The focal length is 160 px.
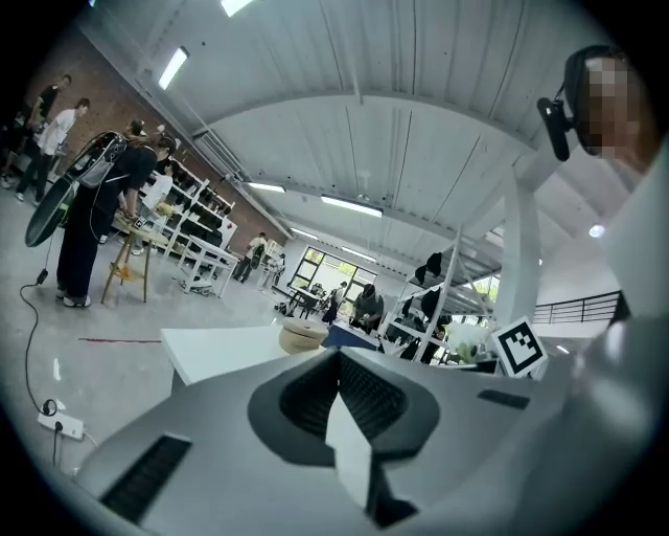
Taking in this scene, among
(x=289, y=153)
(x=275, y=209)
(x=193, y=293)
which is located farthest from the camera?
(x=275, y=209)

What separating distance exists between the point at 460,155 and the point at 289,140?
2.556m

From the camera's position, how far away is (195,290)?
2046mm

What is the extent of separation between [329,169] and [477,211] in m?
2.489

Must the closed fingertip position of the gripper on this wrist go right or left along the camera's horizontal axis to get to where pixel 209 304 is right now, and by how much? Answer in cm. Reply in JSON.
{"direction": "left", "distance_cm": 192.6}

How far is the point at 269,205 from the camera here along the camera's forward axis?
5.089 m

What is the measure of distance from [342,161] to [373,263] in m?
3.116

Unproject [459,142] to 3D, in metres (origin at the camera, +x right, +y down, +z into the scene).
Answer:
(1.306, -1.316, 1.130)

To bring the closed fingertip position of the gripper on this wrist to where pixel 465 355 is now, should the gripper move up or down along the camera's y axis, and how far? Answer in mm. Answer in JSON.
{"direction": "down", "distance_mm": 144}

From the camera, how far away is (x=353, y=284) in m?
4.692

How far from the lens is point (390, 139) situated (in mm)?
1544

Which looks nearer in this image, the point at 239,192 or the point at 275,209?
the point at 239,192

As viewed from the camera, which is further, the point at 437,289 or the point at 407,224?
the point at 407,224

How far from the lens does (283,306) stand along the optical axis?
3.760 metres

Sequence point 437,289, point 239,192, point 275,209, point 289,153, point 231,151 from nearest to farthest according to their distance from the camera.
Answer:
point 437,289 → point 289,153 → point 231,151 → point 239,192 → point 275,209

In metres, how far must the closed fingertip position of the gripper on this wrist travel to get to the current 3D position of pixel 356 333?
2.174

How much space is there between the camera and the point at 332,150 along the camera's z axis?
2105 mm

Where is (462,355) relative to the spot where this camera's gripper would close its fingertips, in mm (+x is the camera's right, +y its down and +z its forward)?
(287, 148, 168)

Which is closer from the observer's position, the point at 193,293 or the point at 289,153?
the point at 193,293

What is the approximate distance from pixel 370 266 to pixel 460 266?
364.3 centimetres

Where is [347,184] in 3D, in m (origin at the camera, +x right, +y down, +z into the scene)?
(0.241, -1.581, 2.777)

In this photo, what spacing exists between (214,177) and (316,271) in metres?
4.048

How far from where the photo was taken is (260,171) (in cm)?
349.7

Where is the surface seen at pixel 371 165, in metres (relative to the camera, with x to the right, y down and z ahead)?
(0.550, -1.533, 2.091)

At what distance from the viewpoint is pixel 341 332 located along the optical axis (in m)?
1.961

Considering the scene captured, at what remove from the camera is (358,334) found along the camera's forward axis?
2.048m

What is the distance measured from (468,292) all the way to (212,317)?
2835 mm
